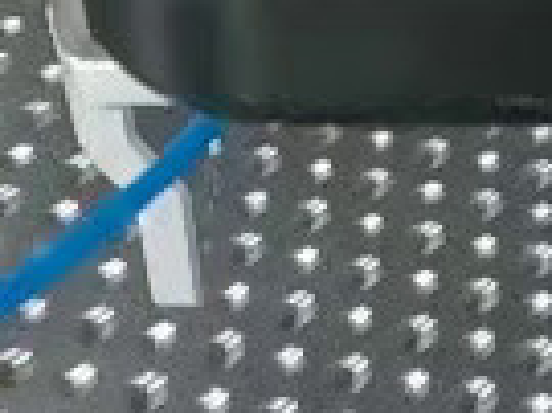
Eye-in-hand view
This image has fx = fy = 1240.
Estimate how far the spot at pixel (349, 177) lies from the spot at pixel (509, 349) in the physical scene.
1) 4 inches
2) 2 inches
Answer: 2
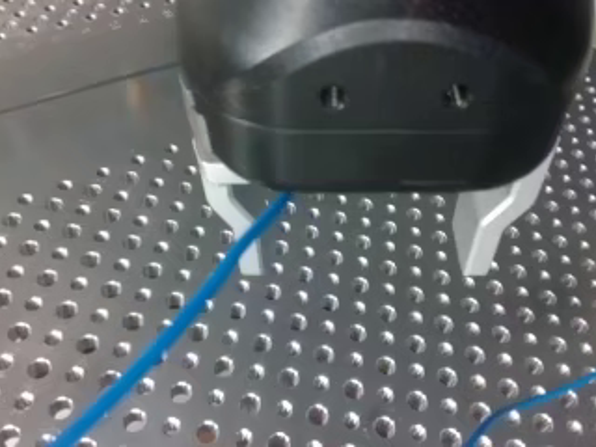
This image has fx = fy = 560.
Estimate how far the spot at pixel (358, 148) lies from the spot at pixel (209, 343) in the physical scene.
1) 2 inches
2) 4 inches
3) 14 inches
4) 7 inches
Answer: 4
